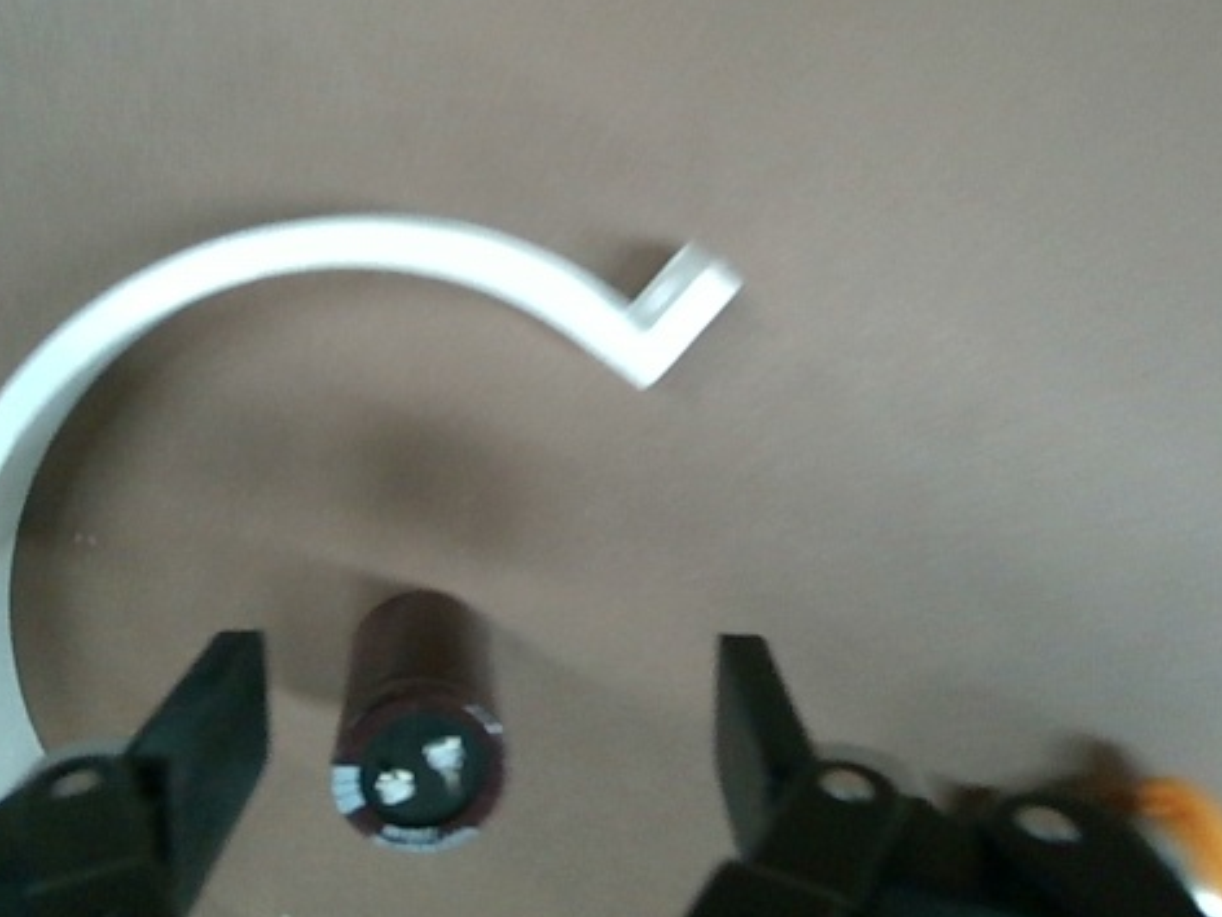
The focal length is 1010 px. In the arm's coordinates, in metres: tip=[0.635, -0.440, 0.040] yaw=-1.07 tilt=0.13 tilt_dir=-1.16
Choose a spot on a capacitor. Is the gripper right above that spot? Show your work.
Capacitor: at (420, 718)
Going straight down, the gripper lands at: (488, 706)
Error right in the image ≈ -0.012 m
Error up in the image ≈ 0.000 m
Image right, in the arm's axes = (cos(yaw), sin(yaw)) = (cos(-1.07), sin(-1.07)) = (0.480, -0.877)
Image up, in the arm's axes = (-sin(yaw), cos(yaw)) = (0.877, 0.480)
Move = error right × image right + error up × image up = -0.012 × (0.480, -0.877) + 0.000 × (0.877, 0.480) = (-0.006, 0.011) m
Target = tip + move = (0.635, -0.440) + (-0.006, 0.011) = (0.629, -0.429) m
Length of the move = √((-0.006)² + 0.011²) = 0.013 m
Lined up (within 0.02 m)? 0.013 < 0.02, so yes
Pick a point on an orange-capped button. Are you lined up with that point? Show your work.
Orange-capped button: at (1205, 861)
Going straight down, the gripper lands at: (488, 706)
Error right in the image ≈ 0.147 m
Error up in the image ≈ -0.053 m
Image right, in the arm's axes = (cos(yaw), sin(yaw)) = (cos(-1.07), sin(-1.07)) = (0.480, -0.877)
Image up, in the arm's axes = (-sin(yaw), cos(yaw)) = (0.877, 0.480)
Move = error right × image right + error up × image up = 0.147 × (0.480, -0.877) + (-0.053) × (0.877, 0.480) = (0.024, -0.154) m
Target = tip + move = (0.635, -0.440) + (0.024, -0.154) = (0.659, -0.594) m
Length of the move = √(0.024² + (-0.154)²) = 0.156 m
Lined up (within 0.02 m)? 0.156 ≥ 0.02, so no
